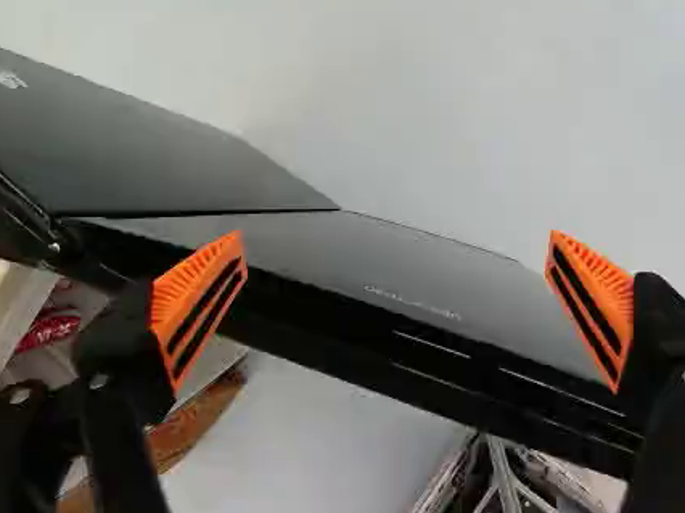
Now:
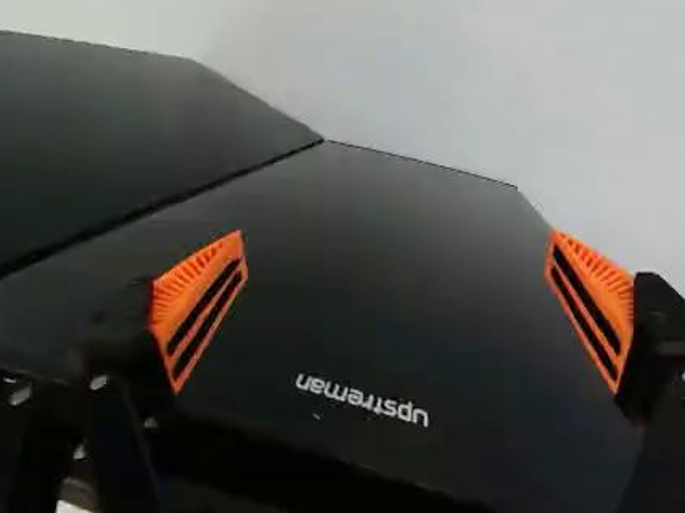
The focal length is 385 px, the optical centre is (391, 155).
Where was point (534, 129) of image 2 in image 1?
[533, 207]
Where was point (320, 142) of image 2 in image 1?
[337, 209]
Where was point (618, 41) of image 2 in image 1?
[600, 134]
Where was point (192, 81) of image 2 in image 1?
[235, 146]
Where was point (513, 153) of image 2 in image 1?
[515, 229]
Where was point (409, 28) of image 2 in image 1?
[422, 116]
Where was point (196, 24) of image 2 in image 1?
[241, 106]
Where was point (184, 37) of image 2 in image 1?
[228, 115]
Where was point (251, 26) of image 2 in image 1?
[288, 109]
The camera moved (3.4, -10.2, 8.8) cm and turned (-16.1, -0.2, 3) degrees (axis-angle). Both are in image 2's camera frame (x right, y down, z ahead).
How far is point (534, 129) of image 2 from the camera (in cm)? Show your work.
In image 1: (533, 207)
Lens distortion: small
Corrected for the turn = (533, 207) rotated by (16.1, 0.2, -3) degrees = (535, 91)
Parallax in y = 91 - 129 = -38 px
Pixels from centre = 91 - 155 = -64 px
Depth = (focal length * move down - pixels from centre * move ahead) / parallax = (385 * (-10.2) - (-64) * 8.8) / (-38) = (-3927 - (-563.2)) / (-38) = -3363.8 / (-38) = 88.5 cm
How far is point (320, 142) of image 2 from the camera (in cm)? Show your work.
In image 1: (337, 209)
Lens distortion: small
Corrected for the turn = (337, 209) rotated by (16.1, 0.2, -3) degrees = (338, 103)
Parallax in y = 103 - 142 = -39 px
Pixels from centre = 103 - 155 = -52 px
Depth = (focal length * move down - pixels from centre * move ahead) / parallax = (385 * (-10.2) - (-52) * 8.8) / (-39) = (-3927 - (-457.6)) / (-39) = -3469.4 / (-39) = 89.0 cm
